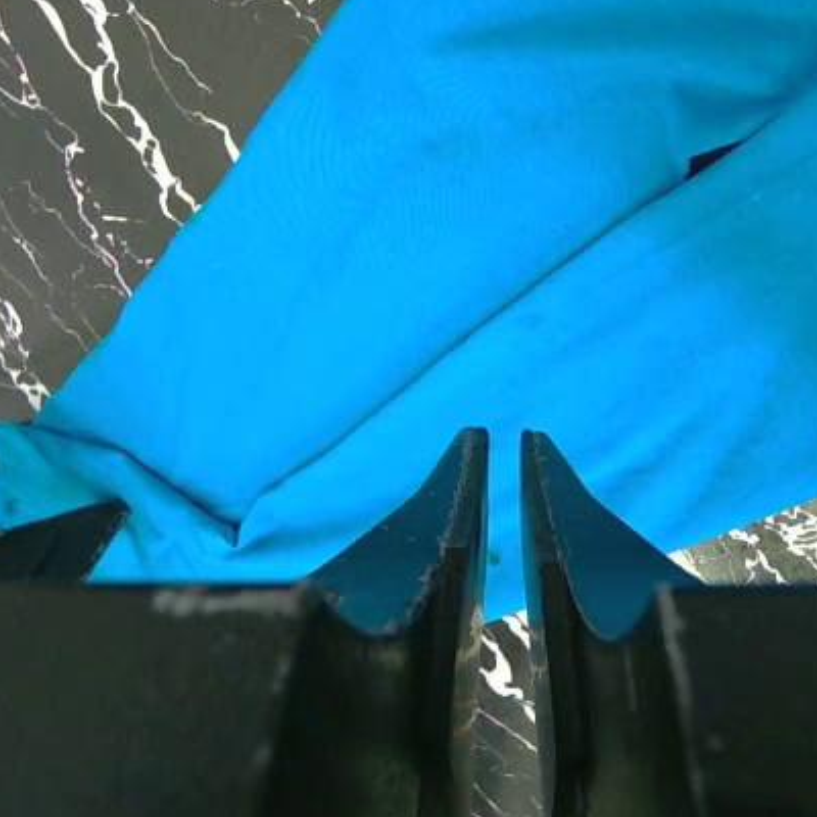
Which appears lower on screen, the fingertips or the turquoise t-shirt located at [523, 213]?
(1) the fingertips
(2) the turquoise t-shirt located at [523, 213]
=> (1) the fingertips
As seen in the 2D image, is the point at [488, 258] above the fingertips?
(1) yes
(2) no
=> (1) yes
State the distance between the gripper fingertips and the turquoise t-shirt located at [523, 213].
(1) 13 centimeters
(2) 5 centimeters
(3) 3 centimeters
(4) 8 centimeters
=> (1) 13 centimeters
